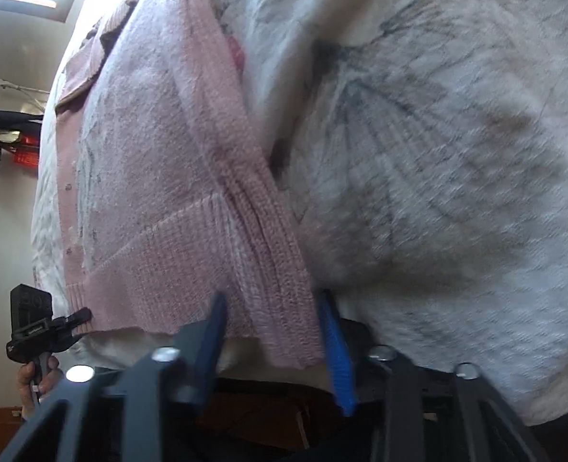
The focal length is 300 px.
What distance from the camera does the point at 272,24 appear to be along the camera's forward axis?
0.288 ft

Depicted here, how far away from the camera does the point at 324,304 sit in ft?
0.348

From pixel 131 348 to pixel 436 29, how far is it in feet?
1.318

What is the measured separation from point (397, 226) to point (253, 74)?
7.4cm

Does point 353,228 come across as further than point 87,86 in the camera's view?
No

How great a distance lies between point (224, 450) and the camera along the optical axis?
303 millimetres

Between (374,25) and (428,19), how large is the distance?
0.017 m

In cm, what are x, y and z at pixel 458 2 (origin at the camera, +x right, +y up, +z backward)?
(5.0, 6.4, -5.3)

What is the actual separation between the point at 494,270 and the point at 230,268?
106 mm

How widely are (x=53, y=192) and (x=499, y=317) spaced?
1.899ft

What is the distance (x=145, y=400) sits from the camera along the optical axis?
2.27 inches

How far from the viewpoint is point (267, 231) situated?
103 millimetres

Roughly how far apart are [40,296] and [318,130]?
505mm

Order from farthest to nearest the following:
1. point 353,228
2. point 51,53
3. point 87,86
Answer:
point 51,53 > point 87,86 > point 353,228

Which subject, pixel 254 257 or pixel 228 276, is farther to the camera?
pixel 228 276

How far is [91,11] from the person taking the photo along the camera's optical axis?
1.491 ft

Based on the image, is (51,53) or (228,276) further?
(51,53)

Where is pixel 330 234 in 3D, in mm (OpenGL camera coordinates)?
(16, -1, -99)

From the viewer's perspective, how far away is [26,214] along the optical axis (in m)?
1.774

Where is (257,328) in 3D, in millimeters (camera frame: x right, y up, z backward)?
(-11, -41, -120)

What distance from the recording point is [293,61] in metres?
0.087

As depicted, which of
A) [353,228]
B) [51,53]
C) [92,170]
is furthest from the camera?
[51,53]

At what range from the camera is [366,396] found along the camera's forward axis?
0.216 feet
